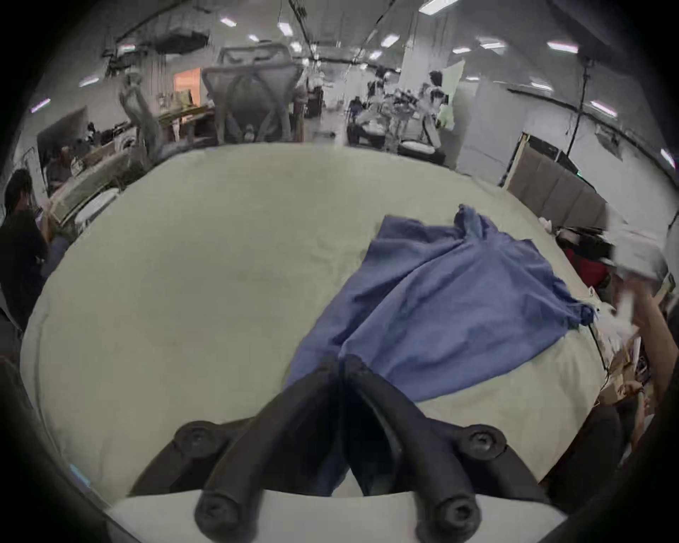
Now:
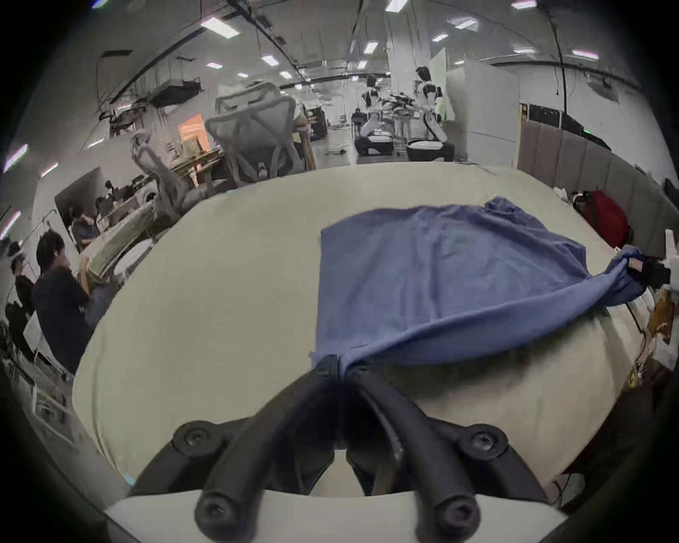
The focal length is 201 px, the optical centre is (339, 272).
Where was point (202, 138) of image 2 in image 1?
[195, 93]
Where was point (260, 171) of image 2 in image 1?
[246, 133]
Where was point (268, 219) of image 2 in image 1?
[246, 182]
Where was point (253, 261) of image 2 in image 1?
[222, 225]
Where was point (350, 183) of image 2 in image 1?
[340, 163]
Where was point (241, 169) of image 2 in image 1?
[227, 128]
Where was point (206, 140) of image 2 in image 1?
[198, 95]
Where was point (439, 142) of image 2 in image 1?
[432, 147]
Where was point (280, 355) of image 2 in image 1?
[243, 344]
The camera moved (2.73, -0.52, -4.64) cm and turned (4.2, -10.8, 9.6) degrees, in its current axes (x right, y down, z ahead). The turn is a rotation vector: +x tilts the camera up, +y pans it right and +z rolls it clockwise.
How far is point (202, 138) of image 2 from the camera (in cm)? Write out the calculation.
In image 1: (195, 93)
Lens distortion: too large to triangulate
Estimated depth ≈ 468.2 cm
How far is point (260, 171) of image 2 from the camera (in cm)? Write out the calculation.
In image 1: (246, 133)
Lens distortion: too large to triangulate
Estimated depth ≈ 106.0 cm
